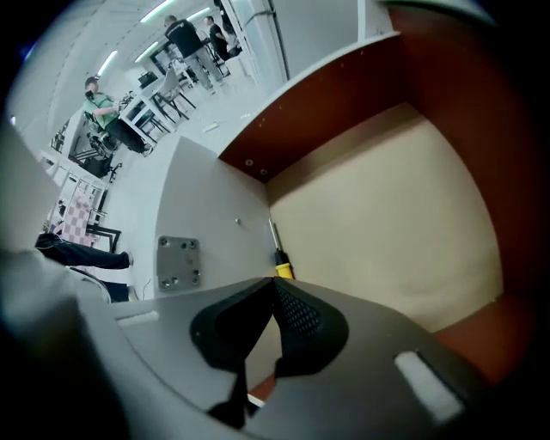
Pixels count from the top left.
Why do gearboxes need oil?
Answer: Oil reduces friction and wear between the gears and helps carry away heat.
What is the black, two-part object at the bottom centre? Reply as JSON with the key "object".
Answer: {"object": "gripper fingers"}
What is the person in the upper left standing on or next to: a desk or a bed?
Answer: Next to a desk
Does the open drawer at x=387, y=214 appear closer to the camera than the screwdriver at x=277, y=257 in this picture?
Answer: yep
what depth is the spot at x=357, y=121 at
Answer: approx. 133 mm
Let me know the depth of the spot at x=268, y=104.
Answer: approx. 113 mm
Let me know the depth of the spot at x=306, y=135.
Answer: approx. 153 mm
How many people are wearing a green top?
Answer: Just one
